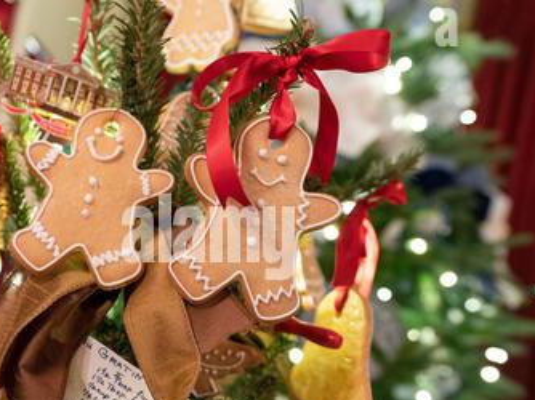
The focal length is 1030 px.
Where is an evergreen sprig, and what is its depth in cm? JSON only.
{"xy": [20, 124], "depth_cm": 64.2}
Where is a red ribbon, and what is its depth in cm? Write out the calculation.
Position in the image: (282, 106)
Edges: (207, 149), (386, 31)
Span in the image = √((386 - 207)² + (149 - 31)²) = 214 px
Physical span ≈ 11.8 cm
Depth = focal length × physical span / span in the image = 1030 × 11.8 / 214 = 56.8 cm
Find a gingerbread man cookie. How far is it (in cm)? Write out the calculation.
Position in the image: (255, 224)
Edges: (207, 300), (295, 127)
Span in the image = √((295 - 207)² + (300 - 127)²) = 194 px
Physical span ≈ 10.6 cm
Depth = focal length × physical span / span in the image = 1030 × 10.6 / 194 = 56.3 cm
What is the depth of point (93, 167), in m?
0.572
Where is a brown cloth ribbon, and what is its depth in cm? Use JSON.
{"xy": [24, 352], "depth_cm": 57.8}
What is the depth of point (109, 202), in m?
0.569
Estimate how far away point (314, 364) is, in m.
0.689
